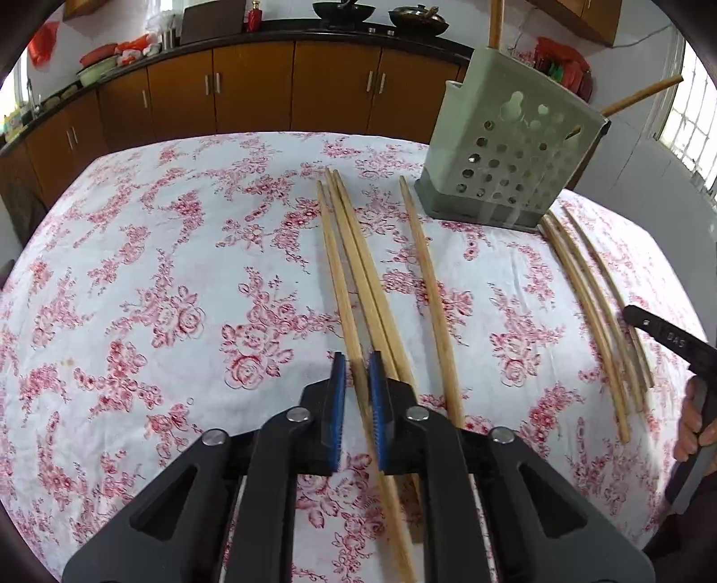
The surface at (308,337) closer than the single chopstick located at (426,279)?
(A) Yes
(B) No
(A)
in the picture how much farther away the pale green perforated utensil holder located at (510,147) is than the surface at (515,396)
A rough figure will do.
1 inch
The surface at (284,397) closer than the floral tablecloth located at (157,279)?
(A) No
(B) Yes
(B)
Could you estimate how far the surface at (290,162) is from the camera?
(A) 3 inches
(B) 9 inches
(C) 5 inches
(B)
